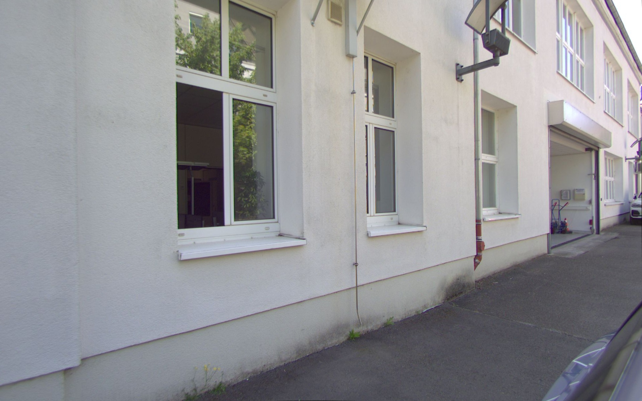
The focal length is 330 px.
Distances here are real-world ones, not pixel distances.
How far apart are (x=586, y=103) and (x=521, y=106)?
6073 millimetres

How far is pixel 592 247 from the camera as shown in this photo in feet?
30.2

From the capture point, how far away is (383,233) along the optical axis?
3.80 meters

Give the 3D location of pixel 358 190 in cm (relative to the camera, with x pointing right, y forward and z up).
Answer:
(45, 362, 6)

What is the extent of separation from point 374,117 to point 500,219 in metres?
3.57

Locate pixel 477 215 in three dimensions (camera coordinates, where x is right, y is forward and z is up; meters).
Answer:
(2.69, 5.55, -0.29)

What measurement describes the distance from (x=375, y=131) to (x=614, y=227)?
13885 millimetres

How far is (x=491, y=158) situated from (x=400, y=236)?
420 centimetres

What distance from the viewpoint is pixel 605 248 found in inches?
353

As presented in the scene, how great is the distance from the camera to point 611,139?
13.8 meters

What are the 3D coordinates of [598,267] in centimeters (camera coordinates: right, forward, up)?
(564, 664, -137)

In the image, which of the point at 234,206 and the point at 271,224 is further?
the point at 271,224

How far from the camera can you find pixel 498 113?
755 centimetres

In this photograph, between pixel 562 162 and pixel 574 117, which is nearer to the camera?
pixel 574 117

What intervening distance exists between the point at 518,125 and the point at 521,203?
1.60 meters

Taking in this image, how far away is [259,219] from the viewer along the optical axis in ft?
10.8

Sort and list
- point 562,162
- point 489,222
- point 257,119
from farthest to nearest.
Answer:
point 562,162 > point 489,222 > point 257,119

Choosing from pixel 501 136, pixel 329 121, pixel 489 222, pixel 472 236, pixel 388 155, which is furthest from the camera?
pixel 501 136

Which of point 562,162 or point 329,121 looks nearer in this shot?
point 329,121

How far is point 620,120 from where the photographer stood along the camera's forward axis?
50.1 ft

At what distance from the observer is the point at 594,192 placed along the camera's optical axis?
12.7 metres

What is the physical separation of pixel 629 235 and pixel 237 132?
1470 centimetres

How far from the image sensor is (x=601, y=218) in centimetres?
1261
